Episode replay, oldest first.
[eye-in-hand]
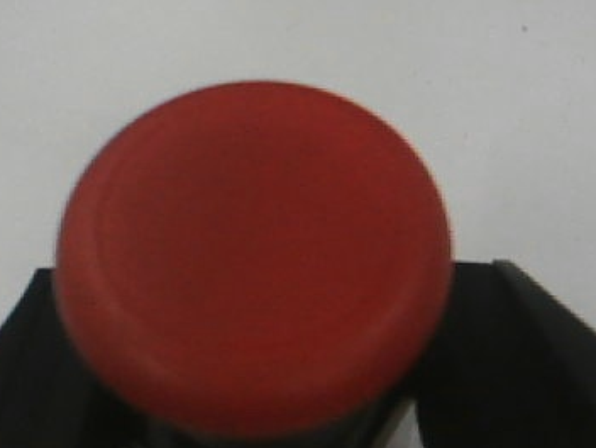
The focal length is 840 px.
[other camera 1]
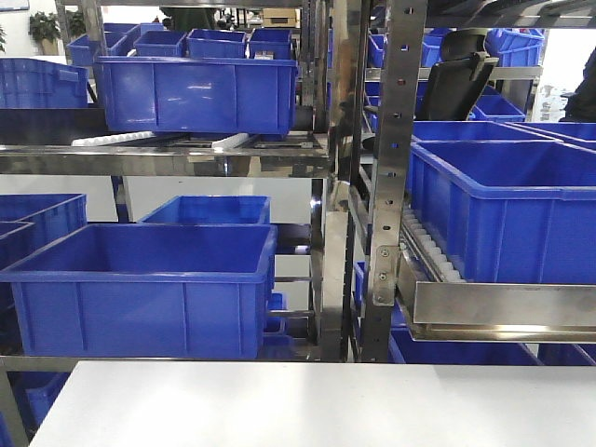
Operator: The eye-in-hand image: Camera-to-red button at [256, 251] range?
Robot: The camera sees the red button at [256, 251] at a depth of 8.0 centimeters.
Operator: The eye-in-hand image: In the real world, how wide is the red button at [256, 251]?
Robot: A grasp on the red button at [256, 251] requires a jaw opening of about 3.9 centimeters.
